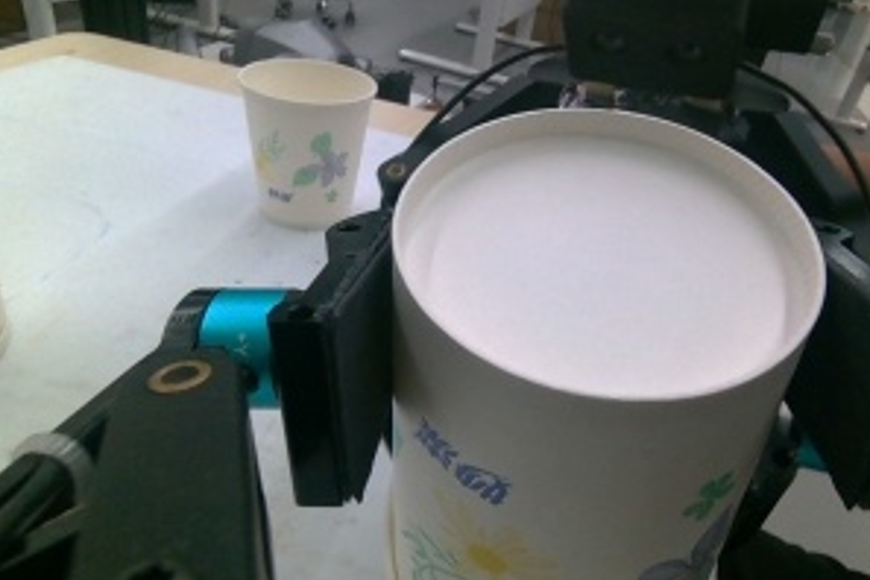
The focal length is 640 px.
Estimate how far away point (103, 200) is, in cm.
35.4
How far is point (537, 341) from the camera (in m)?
0.068
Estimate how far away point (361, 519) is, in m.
0.221
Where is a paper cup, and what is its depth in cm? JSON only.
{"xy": [320, 115], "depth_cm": 32.9}
